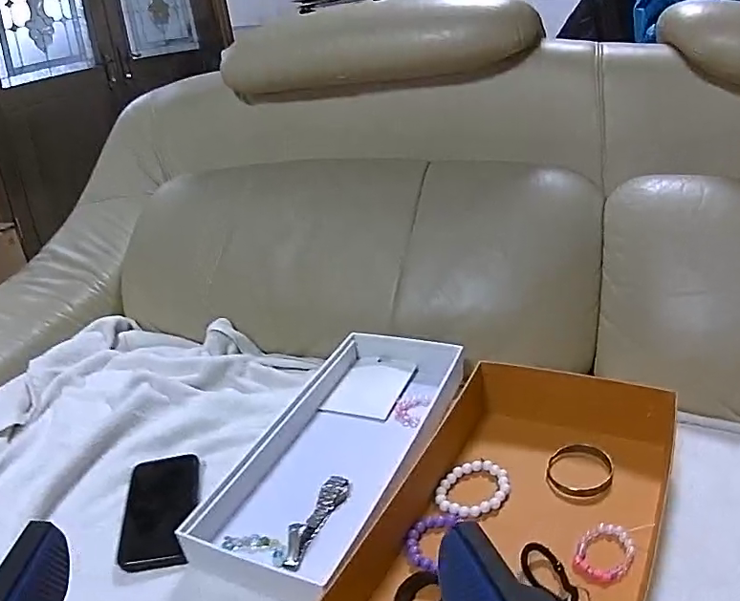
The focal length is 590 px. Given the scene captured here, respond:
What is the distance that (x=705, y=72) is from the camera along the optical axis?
2.140ft

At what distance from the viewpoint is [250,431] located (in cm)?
59.7

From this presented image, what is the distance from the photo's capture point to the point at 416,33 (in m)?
0.78

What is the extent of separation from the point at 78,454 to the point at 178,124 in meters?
0.69

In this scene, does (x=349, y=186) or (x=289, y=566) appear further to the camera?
(x=349, y=186)

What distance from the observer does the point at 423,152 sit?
0.81 m

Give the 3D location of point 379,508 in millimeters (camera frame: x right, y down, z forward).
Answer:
(11, 161, 438)

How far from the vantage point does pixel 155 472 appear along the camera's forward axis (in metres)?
0.53

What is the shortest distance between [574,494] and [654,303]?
0.841ft

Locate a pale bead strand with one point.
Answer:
[250,542]

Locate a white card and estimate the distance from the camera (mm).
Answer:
(368,392), 625 mm

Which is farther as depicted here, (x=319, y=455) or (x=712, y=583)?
(x=319, y=455)

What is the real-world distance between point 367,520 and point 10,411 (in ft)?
1.60

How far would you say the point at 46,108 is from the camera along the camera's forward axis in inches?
105.24

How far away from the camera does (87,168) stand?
2979 millimetres

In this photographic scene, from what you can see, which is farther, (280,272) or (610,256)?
(280,272)

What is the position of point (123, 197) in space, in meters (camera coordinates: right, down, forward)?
(-0.449, -0.203, 1.017)

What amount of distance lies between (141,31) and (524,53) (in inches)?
127.29

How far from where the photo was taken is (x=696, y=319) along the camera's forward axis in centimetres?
56.4
